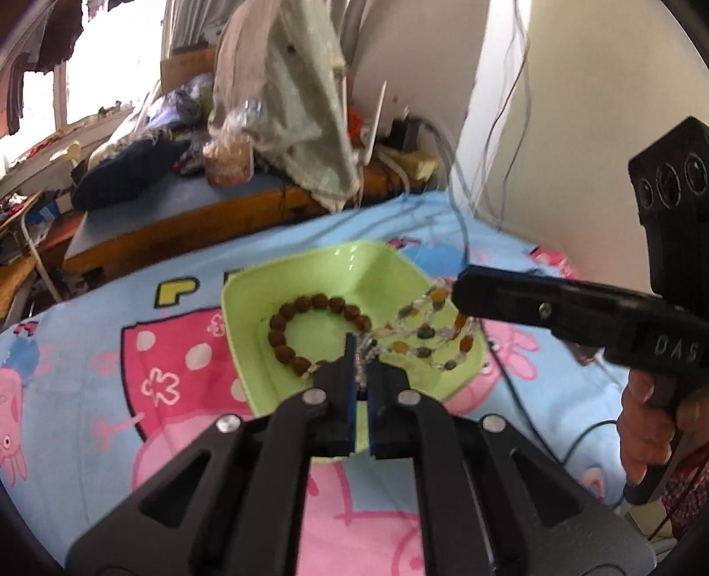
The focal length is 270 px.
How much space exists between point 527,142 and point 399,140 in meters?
0.275

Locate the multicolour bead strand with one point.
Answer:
[425, 332]

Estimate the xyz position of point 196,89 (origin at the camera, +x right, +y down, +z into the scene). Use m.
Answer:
(-0.579, -0.683, 0.667)

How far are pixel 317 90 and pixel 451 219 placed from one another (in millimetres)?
309

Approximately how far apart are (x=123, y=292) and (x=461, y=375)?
37.3 centimetres

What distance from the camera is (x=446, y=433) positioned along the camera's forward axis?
62 mm

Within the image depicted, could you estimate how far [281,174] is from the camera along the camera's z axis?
0.405m

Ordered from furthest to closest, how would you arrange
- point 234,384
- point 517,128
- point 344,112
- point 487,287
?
point 517,128 → point 344,112 → point 234,384 → point 487,287

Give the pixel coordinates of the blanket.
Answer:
(111, 354)

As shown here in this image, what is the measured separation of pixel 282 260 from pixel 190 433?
0.170 meters

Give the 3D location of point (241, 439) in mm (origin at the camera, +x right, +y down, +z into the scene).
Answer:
(-32, 44, 61)

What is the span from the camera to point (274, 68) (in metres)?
0.291

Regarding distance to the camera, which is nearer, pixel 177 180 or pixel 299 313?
pixel 299 313

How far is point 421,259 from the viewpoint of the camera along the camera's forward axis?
34.9cm

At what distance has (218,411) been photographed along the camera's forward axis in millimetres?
175

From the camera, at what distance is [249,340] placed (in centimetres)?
20.3

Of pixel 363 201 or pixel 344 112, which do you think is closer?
pixel 344 112

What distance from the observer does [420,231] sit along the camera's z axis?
408 millimetres

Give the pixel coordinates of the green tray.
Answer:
(309, 275)

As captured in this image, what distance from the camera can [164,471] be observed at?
4.2cm

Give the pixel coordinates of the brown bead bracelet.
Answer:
(309, 332)
